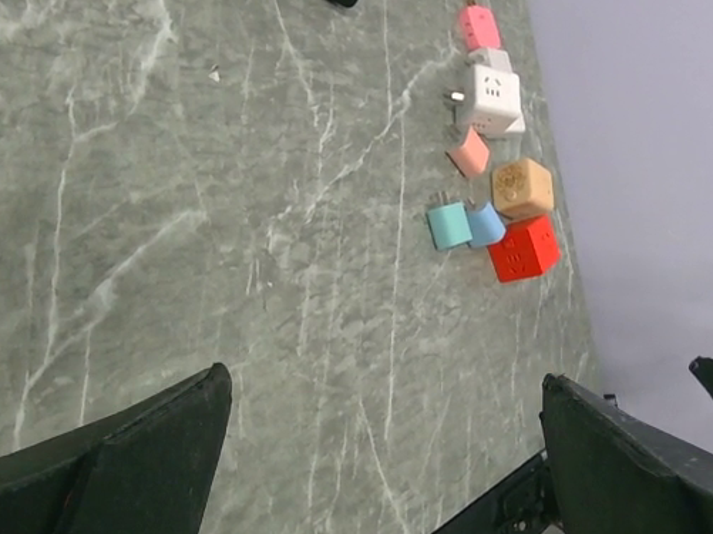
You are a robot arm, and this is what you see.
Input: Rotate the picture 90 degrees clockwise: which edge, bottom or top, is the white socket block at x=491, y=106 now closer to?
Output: bottom
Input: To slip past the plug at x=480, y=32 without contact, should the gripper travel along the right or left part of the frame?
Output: left
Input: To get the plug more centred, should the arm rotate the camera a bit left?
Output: no
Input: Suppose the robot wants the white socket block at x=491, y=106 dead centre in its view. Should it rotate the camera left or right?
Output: right
